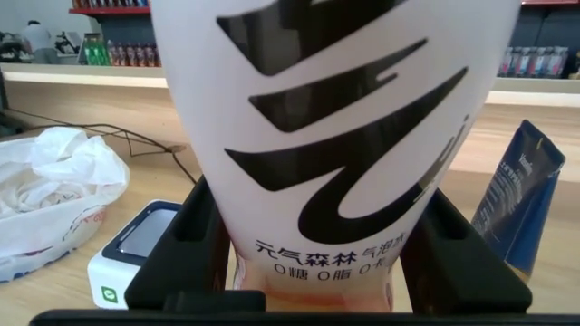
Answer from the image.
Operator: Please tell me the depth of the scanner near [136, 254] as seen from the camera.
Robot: About 27.4 centimeters
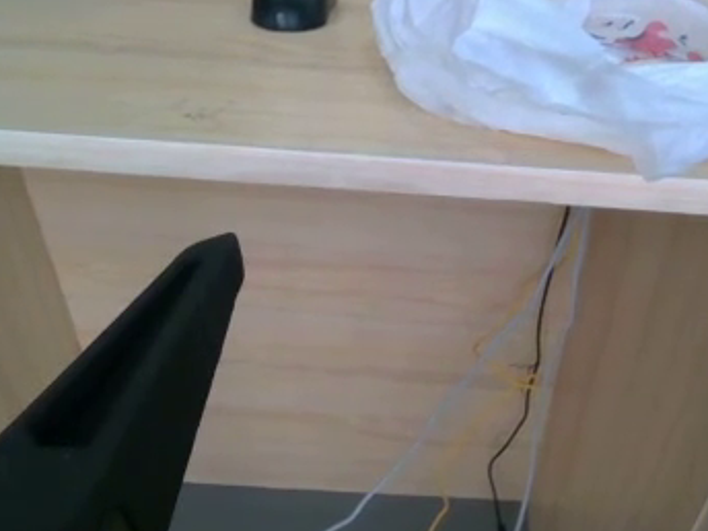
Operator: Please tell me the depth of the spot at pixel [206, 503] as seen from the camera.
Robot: About 122.0 centimeters
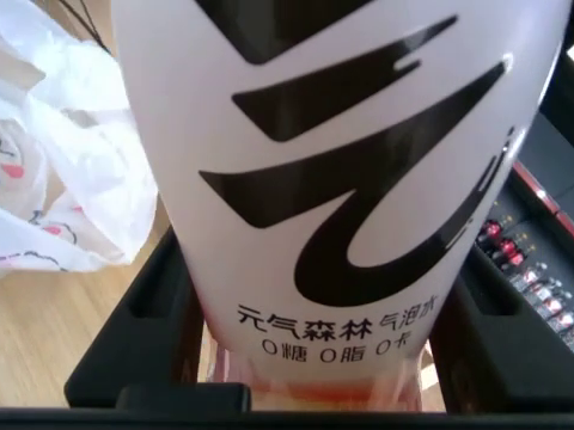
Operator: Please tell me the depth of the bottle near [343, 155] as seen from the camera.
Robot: About 5.2 centimeters
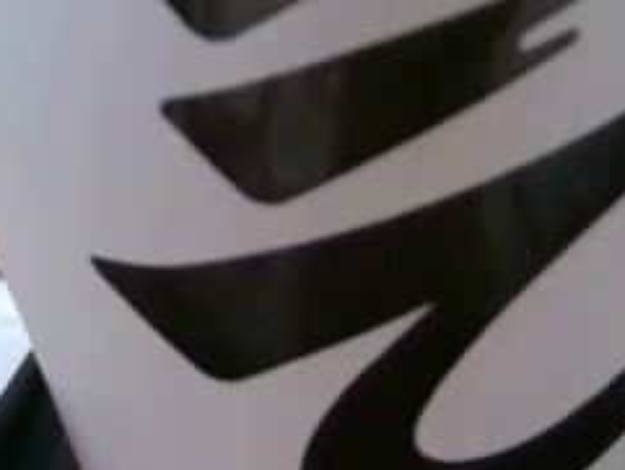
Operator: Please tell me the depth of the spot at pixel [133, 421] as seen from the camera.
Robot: About 6.8 centimeters
